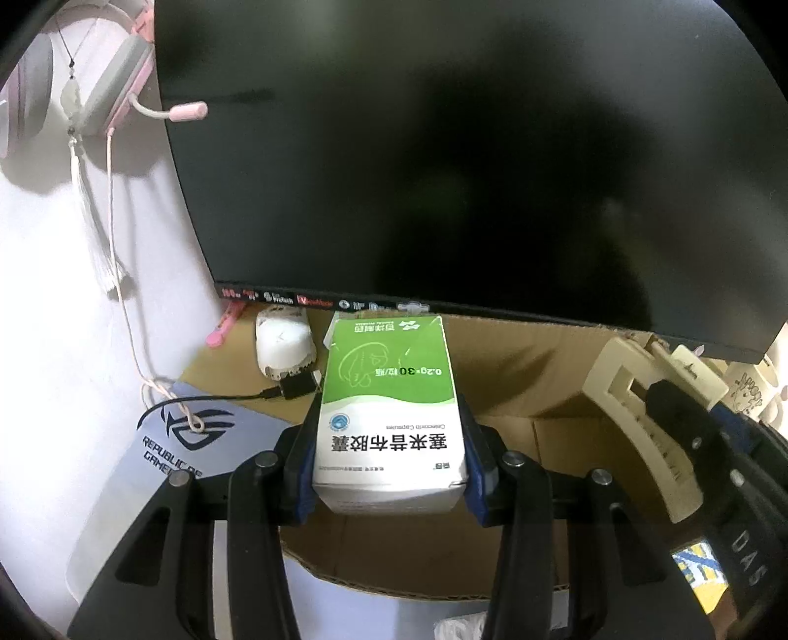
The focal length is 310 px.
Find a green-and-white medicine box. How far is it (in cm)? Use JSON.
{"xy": [389, 452], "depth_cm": 8.4}
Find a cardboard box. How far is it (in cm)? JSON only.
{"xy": [518, 374], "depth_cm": 20.2}
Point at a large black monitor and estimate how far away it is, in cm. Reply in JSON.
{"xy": [565, 161], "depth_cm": 11.9}
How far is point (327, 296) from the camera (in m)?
0.216
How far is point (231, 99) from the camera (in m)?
0.123
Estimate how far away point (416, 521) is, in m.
0.174
